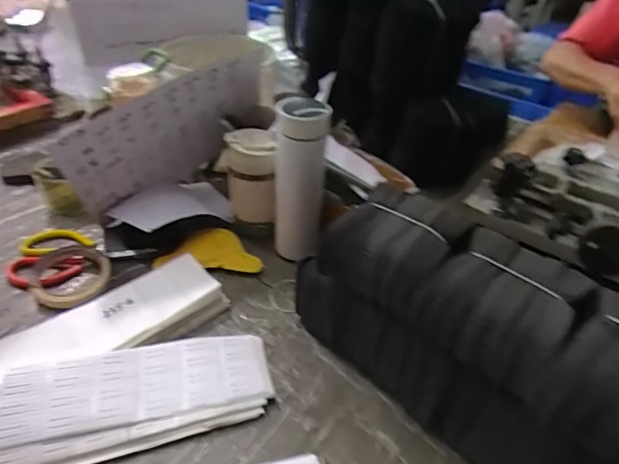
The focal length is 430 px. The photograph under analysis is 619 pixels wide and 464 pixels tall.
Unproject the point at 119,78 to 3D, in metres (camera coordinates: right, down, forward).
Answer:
(-0.268, -0.216, 0.600)

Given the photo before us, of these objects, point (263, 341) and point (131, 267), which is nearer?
point (263, 341)

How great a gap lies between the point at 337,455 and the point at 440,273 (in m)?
0.208

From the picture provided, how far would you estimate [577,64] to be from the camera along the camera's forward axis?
81.9cm

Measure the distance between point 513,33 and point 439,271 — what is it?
2.274 m

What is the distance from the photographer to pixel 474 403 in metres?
0.390

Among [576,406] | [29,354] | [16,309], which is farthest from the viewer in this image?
[16,309]

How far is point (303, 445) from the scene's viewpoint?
0.426m

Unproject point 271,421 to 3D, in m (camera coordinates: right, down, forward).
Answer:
(-0.039, 0.196, 0.441)

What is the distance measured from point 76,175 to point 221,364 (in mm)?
320

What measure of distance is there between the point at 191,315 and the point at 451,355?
0.305 metres

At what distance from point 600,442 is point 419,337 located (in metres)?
0.157

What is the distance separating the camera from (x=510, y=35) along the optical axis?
7.119 feet

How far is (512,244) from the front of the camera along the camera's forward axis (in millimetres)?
426

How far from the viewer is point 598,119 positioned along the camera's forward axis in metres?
0.953

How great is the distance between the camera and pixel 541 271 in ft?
1.294

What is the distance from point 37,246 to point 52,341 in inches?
7.75

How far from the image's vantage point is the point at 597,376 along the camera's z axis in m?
0.306

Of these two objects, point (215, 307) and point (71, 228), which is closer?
point (215, 307)

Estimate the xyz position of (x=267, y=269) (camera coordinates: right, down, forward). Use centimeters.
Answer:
(-6.2, 5.5, 62.8)

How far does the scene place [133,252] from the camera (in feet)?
2.025

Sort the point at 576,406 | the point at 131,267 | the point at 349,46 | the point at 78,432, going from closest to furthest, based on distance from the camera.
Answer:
the point at 576,406
the point at 78,432
the point at 131,267
the point at 349,46

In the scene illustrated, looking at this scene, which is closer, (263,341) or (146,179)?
(263,341)
